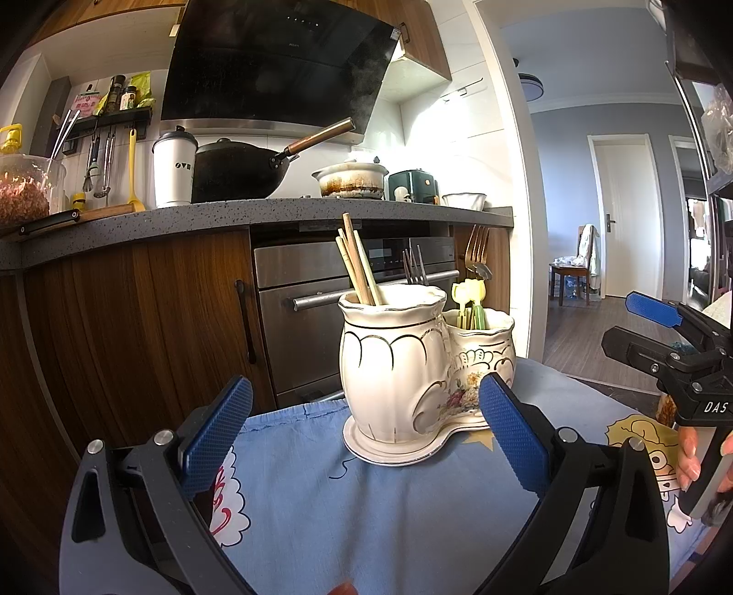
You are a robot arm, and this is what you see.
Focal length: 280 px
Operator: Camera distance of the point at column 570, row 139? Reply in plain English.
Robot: I'd estimate 241.5cm.
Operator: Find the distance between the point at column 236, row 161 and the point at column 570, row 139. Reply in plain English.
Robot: Around 387.0cm.
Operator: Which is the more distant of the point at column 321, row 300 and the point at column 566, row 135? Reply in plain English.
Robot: I think the point at column 566, row 135.
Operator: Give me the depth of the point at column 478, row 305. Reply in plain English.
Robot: Estimated at 27.9cm.
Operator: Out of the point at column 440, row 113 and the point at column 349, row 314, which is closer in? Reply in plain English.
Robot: The point at column 349, row 314 is closer.
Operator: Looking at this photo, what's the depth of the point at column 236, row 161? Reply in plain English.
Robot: I'd say 55.7cm.
